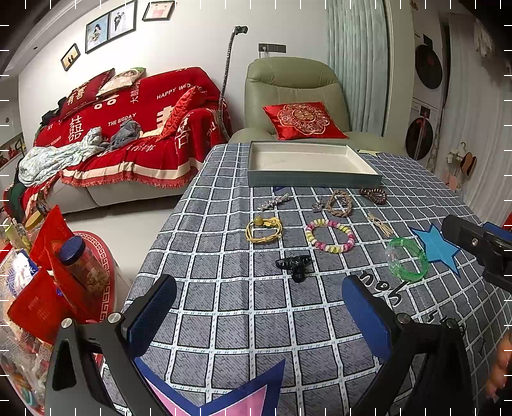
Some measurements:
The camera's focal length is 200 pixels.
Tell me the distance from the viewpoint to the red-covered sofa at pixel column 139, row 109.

123.7 cm, roughly.

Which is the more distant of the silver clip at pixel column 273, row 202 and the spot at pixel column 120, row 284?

The spot at pixel column 120, row 284 sits farther back.

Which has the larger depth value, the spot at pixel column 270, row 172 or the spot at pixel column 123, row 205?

The spot at pixel column 123, row 205.

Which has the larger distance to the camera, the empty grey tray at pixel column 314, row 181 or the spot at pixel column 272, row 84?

Looks like the spot at pixel column 272, row 84.

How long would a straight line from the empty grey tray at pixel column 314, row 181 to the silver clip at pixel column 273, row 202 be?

The distance is about 10.0 cm.

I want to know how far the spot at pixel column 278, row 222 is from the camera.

Maybe 28.6 cm.

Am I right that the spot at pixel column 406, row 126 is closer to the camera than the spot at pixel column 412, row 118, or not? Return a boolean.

True

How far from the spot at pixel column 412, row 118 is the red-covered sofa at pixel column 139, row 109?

It comes to 246.8 cm.

